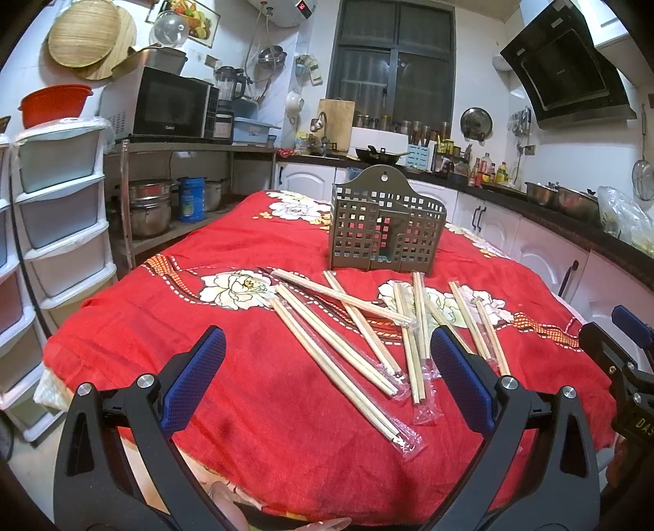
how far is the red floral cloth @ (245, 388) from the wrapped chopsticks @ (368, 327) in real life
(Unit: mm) 132 mm
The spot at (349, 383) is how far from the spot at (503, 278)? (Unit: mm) 395 mm
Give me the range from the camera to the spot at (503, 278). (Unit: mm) 394 mm
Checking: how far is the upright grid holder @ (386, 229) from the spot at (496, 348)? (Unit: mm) 228 mm
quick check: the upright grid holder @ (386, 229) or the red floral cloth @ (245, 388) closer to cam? the red floral cloth
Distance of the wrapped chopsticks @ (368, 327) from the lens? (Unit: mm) 239 mm
